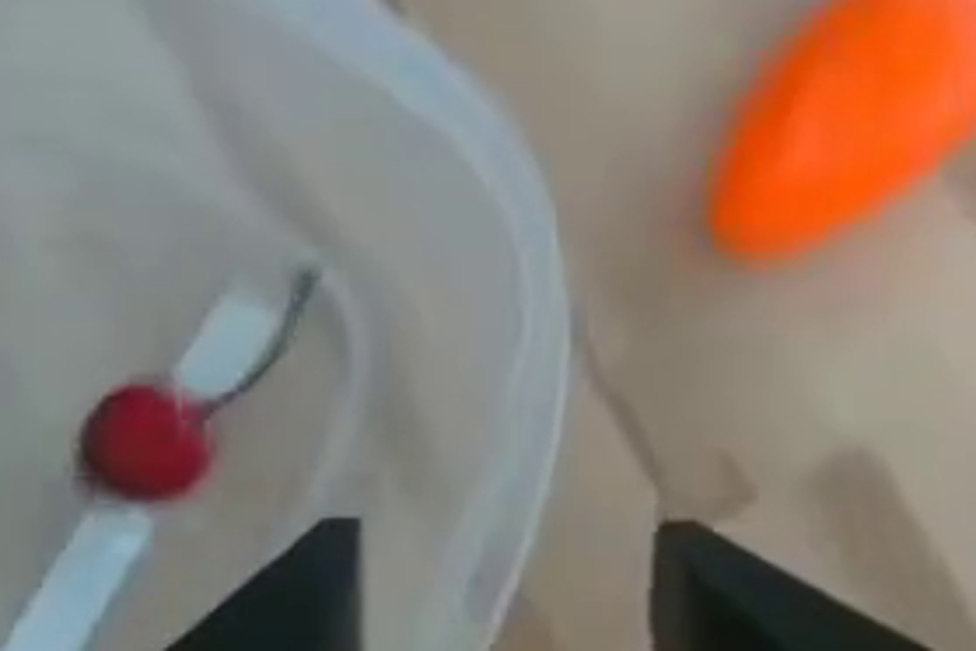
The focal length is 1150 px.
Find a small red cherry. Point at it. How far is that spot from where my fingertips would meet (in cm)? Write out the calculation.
Where the fingertips would meet: at (538, 568), depth: about 10.9 cm
Small red cherry: at (148, 442), depth: about 21.4 cm
Ahead = object depth - fingertip depth = 21.4 - 10.9 = 10.5 cm
Right of the fingertips: about -6.3 cm
Down from the fingertips: about -0.6 cm
Straight-line distance = sqrt(ahead^2 + right^2 + down^2) = sqrt(10.5^2 + (-6.3)^2 + (-0.6)^2) = 12.3 cm
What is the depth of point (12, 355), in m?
0.226
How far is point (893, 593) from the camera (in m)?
0.231
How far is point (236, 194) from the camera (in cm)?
23.3
